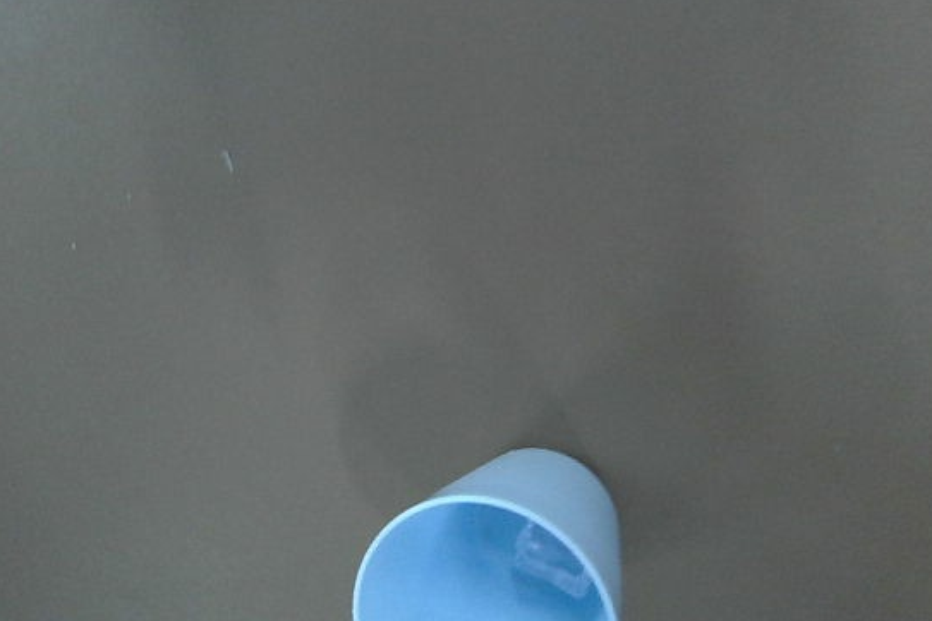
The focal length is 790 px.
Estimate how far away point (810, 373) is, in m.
0.259
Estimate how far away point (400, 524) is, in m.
0.227
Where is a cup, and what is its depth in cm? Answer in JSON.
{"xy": [490, 587], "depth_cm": 28.7}
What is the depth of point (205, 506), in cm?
34.4
